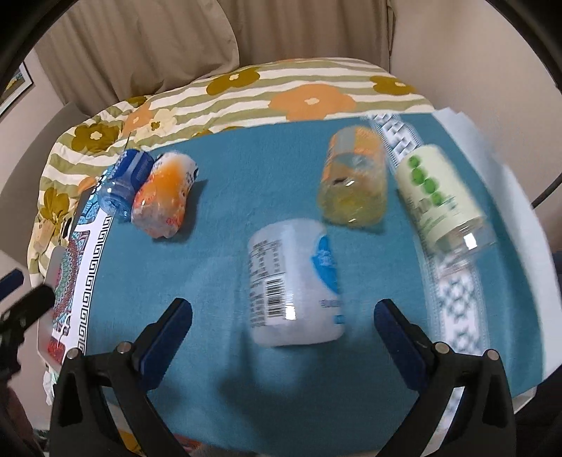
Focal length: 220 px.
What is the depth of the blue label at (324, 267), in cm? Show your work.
Real size: about 3.2 cm
Opposite edges: (318, 242), (330, 289)
Size in pixels = sqrt((330 - 318)^2 + (289 - 242)^2) = 49 px
Depth = focal length * real size / size in pixels = 220 * 3.2 / 49 = 14.4 cm
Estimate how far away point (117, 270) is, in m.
0.210
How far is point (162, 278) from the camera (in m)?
0.196
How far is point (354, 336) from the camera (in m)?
0.149
